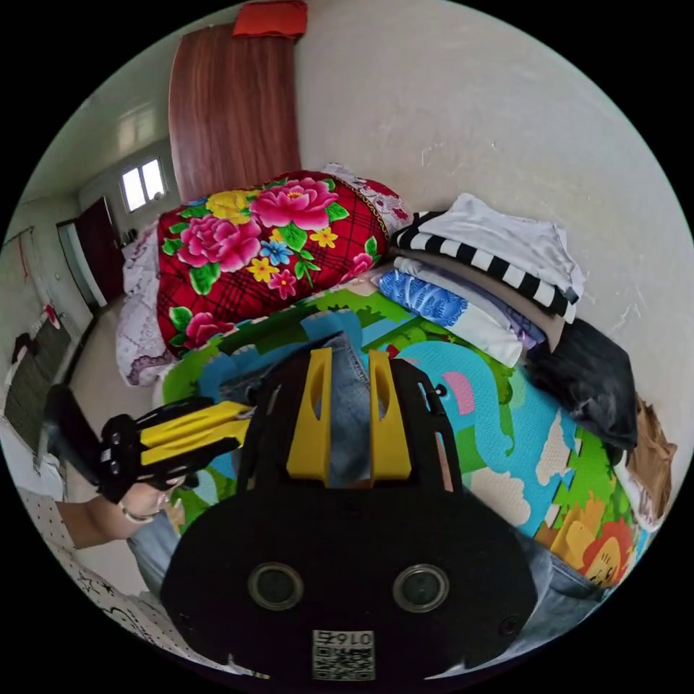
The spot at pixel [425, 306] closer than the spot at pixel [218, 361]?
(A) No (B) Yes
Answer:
(A)
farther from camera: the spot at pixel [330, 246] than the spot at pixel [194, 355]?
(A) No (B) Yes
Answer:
(B)
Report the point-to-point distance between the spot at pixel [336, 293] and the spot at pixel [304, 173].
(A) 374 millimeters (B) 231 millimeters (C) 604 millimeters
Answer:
(C)
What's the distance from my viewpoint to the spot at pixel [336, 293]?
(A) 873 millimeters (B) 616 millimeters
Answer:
(B)
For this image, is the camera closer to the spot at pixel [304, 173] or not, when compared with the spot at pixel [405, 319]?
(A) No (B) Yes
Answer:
(A)
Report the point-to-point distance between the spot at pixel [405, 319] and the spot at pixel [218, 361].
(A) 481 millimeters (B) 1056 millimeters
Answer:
(A)
